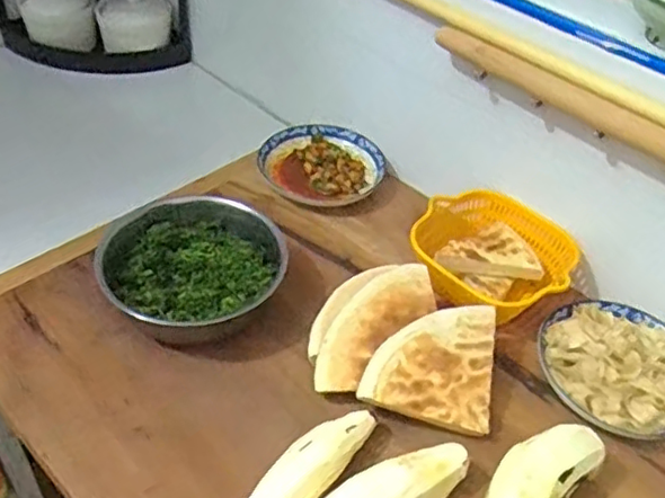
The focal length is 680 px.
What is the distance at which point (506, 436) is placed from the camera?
2.234 ft

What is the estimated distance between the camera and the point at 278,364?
28.09 inches

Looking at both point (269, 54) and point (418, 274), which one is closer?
point (418, 274)

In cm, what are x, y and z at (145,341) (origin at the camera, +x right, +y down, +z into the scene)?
(-19.5, 9.7, 71.1)

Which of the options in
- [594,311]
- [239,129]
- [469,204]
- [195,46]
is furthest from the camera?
[239,129]

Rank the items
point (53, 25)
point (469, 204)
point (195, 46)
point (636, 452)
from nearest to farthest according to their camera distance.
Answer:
1. point (636, 452)
2. point (469, 204)
3. point (53, 25)
4. point (195, 46)

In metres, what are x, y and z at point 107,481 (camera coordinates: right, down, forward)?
(-0.206, 0.213, 0.623)

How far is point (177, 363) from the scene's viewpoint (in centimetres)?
70.0

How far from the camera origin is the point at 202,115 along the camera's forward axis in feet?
4.50

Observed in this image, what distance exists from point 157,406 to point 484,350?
0.33 metres

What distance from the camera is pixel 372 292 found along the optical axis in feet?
2.35

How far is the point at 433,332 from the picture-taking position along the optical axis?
688mm

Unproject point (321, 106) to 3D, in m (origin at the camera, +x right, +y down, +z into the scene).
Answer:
(-0.022, -0.290, 1.383)

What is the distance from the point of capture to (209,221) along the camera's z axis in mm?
805

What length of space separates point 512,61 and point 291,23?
0.58 meters

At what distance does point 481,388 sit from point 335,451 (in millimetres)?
165

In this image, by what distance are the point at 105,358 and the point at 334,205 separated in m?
0.36

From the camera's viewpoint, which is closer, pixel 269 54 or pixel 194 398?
pixel 194 398

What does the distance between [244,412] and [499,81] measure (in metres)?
0.46

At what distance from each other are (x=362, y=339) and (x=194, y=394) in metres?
0.18

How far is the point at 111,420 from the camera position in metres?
0.65

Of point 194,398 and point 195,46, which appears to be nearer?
point 194,398

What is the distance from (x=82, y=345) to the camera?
720mm
